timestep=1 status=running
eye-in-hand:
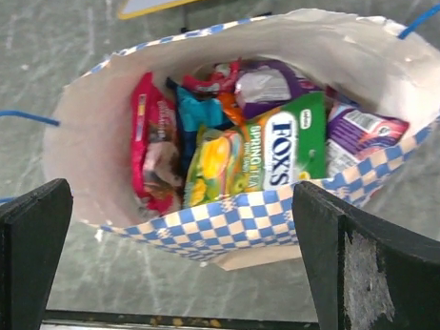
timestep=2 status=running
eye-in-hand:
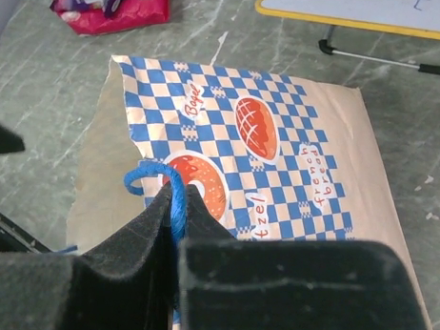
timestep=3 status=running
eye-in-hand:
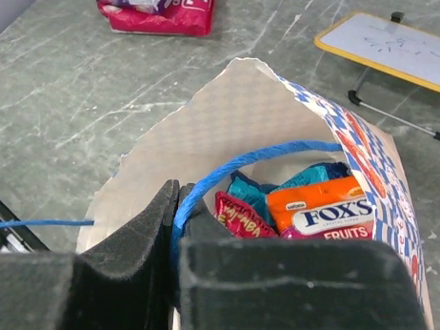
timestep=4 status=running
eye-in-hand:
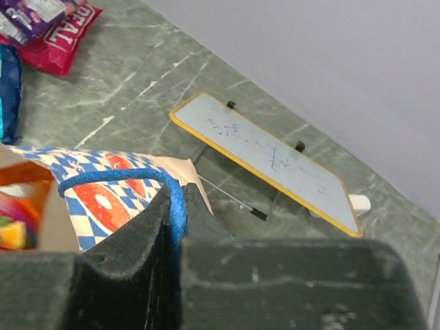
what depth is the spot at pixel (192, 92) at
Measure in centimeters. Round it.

70

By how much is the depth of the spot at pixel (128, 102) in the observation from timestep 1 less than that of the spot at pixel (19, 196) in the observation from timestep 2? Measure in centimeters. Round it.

21

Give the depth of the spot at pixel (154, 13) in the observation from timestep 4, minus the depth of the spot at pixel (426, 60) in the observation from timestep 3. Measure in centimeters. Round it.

31

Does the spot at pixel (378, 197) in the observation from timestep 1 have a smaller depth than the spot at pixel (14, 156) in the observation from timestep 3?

yes

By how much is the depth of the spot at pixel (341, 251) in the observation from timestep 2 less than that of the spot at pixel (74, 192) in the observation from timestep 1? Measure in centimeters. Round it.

31

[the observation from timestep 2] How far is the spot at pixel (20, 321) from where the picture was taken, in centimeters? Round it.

3

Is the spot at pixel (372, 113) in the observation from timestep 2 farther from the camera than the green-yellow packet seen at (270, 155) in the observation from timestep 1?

yes

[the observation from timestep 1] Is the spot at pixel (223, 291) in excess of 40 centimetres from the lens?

yes

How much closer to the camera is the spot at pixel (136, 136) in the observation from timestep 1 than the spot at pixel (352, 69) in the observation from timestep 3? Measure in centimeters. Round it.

18

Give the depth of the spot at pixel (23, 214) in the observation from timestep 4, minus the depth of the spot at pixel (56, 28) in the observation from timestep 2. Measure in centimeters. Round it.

-49

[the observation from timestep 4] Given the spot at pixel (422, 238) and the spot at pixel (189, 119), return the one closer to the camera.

spot at pixel (189, 119)

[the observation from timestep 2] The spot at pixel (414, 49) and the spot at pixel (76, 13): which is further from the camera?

spot at pixel (76, 13)

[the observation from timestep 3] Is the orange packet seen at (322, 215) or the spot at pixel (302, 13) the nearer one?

orange packet seen at (322, 215)

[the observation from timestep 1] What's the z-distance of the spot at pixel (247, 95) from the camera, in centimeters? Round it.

46

